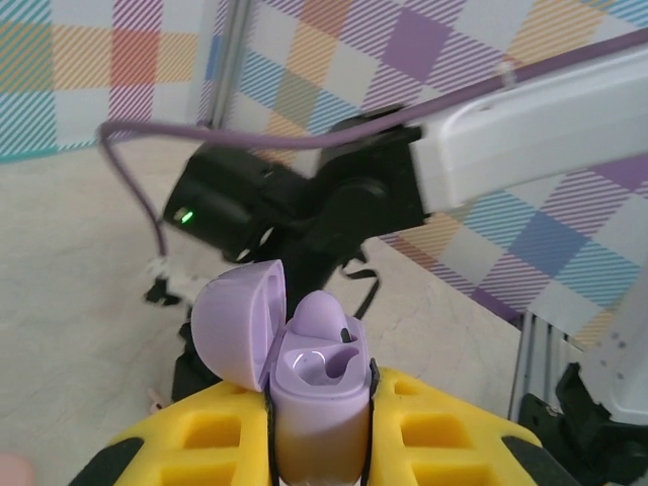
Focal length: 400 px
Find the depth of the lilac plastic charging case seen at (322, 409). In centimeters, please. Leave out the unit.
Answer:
6.9
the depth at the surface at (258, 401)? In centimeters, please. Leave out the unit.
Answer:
7.1
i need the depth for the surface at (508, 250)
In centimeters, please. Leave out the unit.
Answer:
68.8
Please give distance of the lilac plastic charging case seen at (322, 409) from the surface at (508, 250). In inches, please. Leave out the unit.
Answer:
27.6
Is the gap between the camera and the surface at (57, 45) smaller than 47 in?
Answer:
yes
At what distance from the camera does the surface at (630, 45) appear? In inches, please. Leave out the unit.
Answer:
8.1
